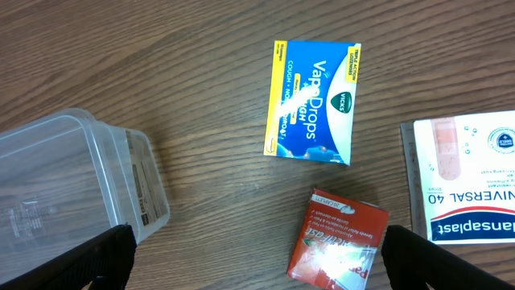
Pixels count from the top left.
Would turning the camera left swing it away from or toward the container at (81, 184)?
Toward
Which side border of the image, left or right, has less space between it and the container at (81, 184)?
Left
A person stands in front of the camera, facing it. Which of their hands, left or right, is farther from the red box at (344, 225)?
Right
